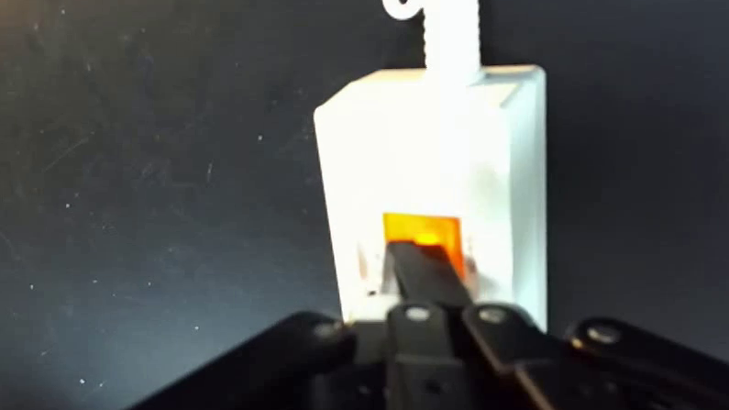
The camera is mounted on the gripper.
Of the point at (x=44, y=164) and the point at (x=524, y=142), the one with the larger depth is the point at (x=44, y=164).
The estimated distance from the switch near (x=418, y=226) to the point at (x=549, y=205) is 47 mm.
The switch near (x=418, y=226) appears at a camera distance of 180 mm.
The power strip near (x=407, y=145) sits 173 mm from the camera.
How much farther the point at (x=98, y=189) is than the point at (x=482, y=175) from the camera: 124 mm.
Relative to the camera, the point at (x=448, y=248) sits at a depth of 179 mm.
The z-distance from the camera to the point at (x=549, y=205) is 204 mm.
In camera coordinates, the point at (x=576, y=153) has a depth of 194 mm.
